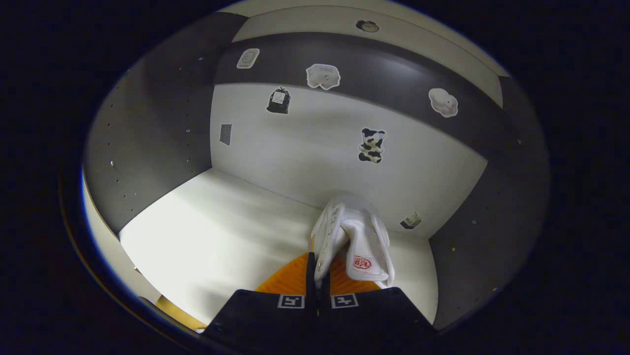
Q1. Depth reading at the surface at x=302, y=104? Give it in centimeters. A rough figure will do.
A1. 18 centimetres

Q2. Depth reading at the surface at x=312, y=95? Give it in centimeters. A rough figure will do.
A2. 17 centimetres

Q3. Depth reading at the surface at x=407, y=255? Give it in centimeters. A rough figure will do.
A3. 20 centimetres

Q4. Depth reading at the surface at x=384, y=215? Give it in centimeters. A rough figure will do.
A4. 23 centimetres

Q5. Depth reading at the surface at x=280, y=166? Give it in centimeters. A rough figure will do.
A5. 24 centimetres

